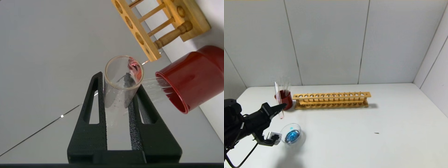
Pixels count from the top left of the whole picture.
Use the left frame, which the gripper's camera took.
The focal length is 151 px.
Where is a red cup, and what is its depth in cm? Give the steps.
Position in the image: (196, 76)
Edge pixels: (185, 55), (211, 97)
Size in the image = sqrt((211 - 185)^2 + (97 - 55)^2) = 49 px
Actual size ≈ 7.5 cm
Distance = focal length * actual size / size in the image = 151 * 7.5 / 49 = 23.1 cm
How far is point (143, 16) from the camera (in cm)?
26.1
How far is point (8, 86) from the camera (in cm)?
47.4
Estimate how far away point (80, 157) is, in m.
0.068
